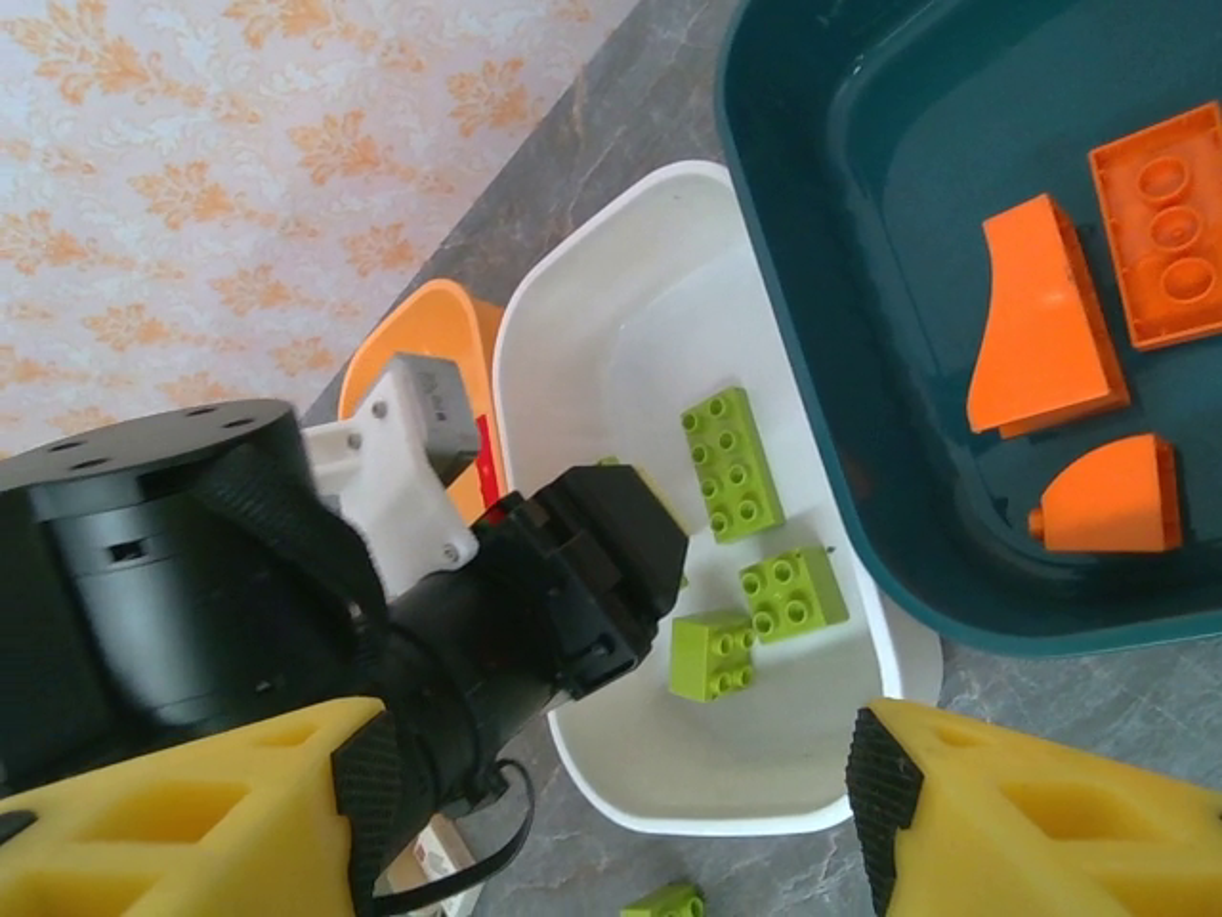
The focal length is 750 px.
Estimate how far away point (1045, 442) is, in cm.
24.7
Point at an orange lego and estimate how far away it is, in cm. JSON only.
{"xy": [1045, 319], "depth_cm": 22.1}
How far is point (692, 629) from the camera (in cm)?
31.1
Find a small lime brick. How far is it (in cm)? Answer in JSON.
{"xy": [795, 600], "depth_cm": 28.7}
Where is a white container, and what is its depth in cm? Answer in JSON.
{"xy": [642, 316], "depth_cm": 37.7}
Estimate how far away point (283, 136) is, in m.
0.420
